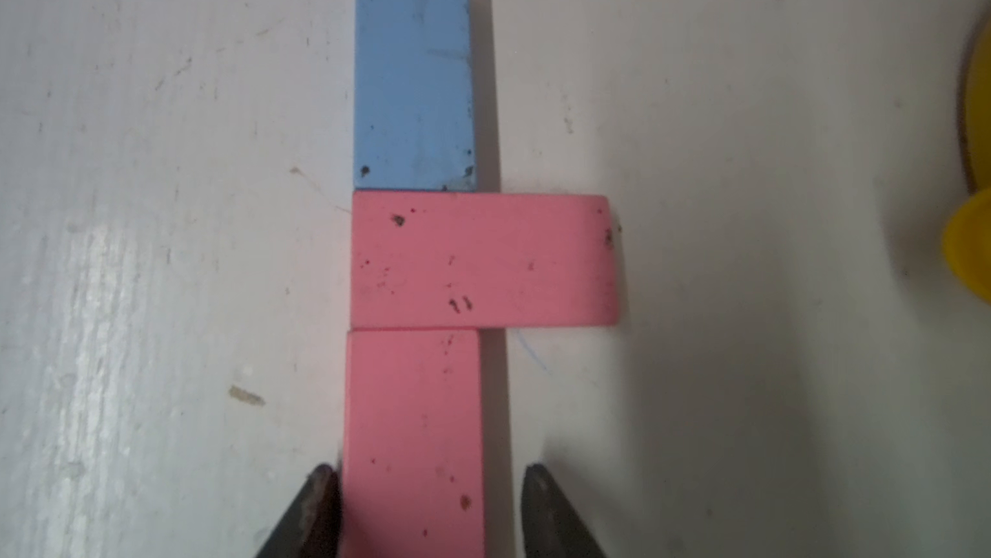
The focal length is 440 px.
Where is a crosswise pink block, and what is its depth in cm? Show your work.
Position in the image: (481, 261)
Edges: (351, 260), (620, 260)
Apparent size = 620 − 351 = 269 px
Actual size ≈ 5.9 cm
Depth = focal length × actual size ÷ apparent size = 440 × 5.9 ÷ 269 = 9.7 cm
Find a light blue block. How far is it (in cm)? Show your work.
Position in the image: (411, 66)
Edges: (354, 66), (471, 67)
Apparent size = √((471 − 354)² + (67 − 66)²) = 117 px
Actual size ≈ 2.7 cm
Depth = focal length × actual size ÷ apparent size = 440 × 2.7 ÷ 117 = 10.2 cm
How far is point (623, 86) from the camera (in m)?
0.122
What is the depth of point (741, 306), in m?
0.114
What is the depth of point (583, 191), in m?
0.115
